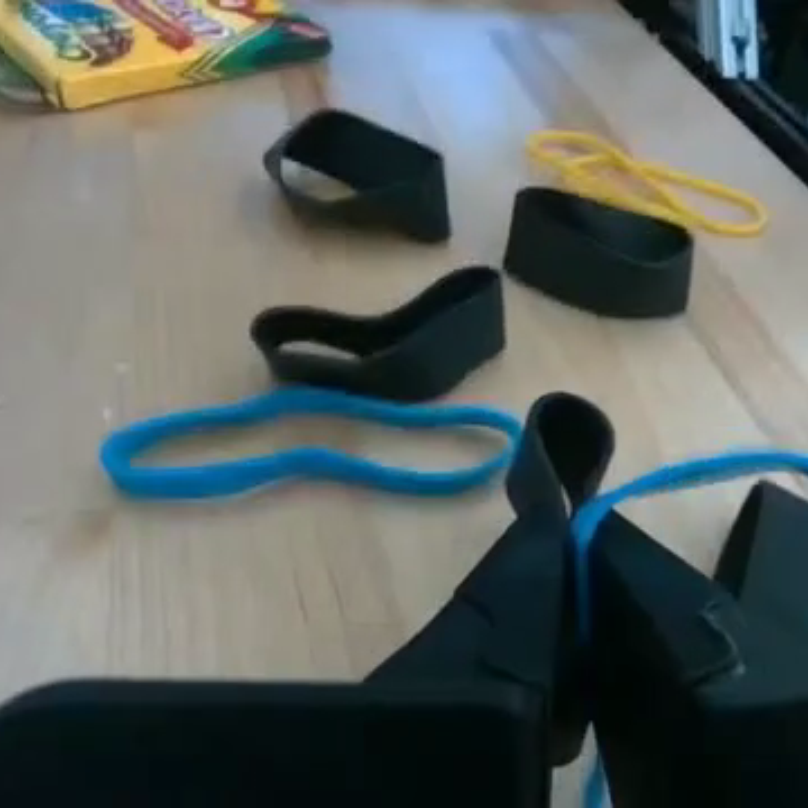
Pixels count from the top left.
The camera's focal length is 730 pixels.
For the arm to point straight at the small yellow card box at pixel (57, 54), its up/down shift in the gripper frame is 8.3 centimeters up.
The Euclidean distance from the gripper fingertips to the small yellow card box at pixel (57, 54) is 22.4 centimeters.
